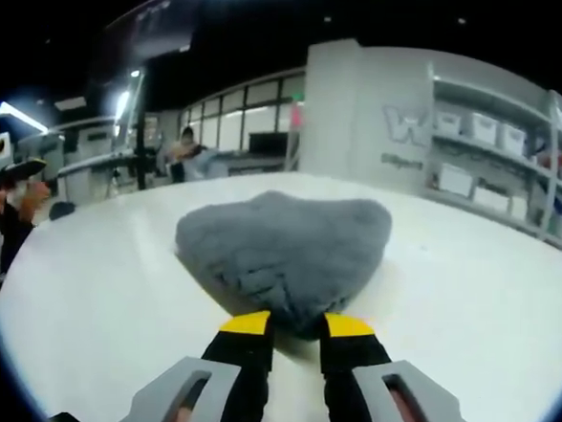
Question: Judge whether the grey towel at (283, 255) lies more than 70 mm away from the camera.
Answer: Yes.

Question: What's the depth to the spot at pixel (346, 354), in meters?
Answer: ~0.065 m.

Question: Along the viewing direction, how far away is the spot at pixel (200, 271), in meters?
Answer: ~0.191 m.

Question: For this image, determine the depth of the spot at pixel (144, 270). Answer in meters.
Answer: ~0.178 m.

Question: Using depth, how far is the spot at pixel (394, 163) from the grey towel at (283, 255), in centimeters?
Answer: ~251.8 cm.

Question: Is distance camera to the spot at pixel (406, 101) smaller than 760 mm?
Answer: No.

